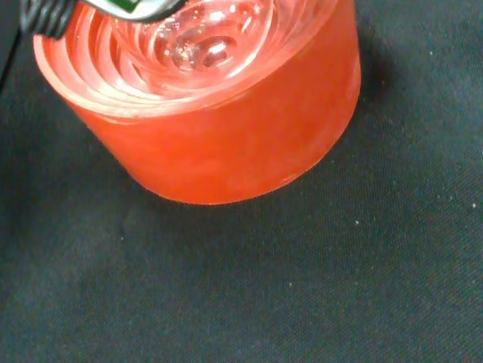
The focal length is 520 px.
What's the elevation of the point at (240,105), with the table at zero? 0.043m.
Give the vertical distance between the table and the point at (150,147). 0.034m.
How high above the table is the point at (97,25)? 0.037m.
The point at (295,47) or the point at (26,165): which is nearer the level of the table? The point at (26,165).
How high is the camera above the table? 0.142m.
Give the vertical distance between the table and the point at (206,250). 0.000m.
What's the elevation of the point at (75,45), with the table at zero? 0.040m.
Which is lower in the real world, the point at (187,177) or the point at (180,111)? The point at (187,177).
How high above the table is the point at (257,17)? 0.033m.
